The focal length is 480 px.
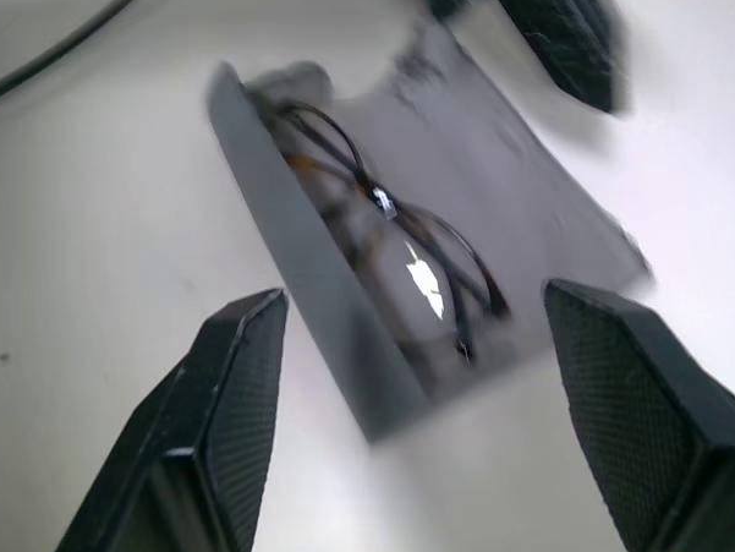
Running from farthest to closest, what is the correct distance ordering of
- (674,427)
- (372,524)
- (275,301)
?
(372,524) → (275,301) → (674,427)

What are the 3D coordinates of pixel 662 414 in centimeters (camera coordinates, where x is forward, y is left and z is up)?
(6.3, -3.8, -1.8)

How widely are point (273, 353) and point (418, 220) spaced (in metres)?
0.13

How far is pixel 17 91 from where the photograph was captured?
0.680ft

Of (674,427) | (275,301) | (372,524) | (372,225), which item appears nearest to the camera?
(674,427)

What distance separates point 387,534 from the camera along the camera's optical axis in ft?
0.46

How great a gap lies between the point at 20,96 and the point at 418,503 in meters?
0.23

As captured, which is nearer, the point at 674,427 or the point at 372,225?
the point at 674,427

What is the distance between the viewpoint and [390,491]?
148 millimetres

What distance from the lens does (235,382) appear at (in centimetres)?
6.8

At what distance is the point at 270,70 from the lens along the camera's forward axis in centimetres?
23.3

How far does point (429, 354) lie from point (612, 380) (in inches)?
3.99

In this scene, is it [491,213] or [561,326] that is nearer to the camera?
[561,326]

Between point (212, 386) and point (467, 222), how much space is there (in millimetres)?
160

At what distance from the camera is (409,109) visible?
0.23 metres

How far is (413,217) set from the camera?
8.06 inches

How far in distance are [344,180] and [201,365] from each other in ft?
0.49

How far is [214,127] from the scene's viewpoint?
0.21m

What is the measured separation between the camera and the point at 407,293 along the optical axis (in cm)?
18.7

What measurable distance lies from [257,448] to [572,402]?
0.06 metres

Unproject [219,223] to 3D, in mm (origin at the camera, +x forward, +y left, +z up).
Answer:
(191, 59, 21)

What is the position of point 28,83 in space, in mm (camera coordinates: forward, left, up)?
(210, 150, 85)
